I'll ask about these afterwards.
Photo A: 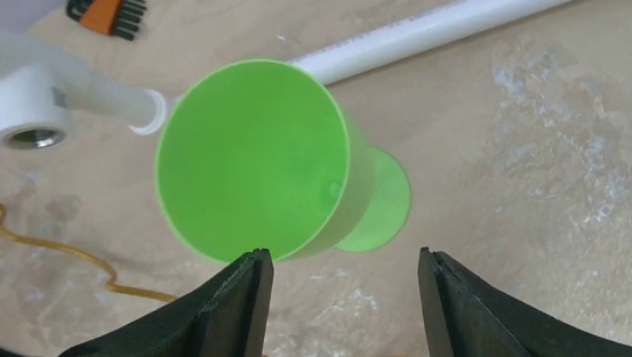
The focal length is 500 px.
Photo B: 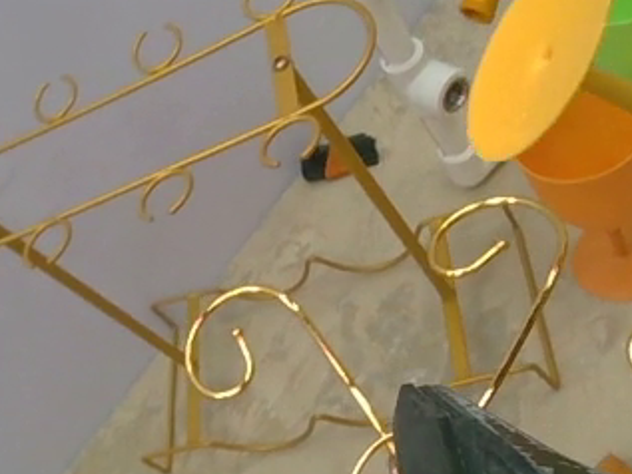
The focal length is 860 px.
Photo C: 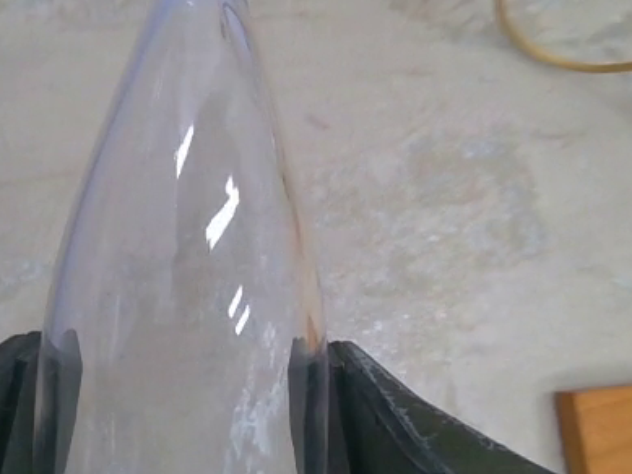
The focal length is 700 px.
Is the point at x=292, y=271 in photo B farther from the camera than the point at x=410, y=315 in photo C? yes
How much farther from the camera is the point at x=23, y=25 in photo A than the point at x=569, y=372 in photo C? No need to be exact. 8 cm
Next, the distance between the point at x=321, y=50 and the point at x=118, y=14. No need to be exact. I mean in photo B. 23 cm
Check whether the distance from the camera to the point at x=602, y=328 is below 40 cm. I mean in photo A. yes
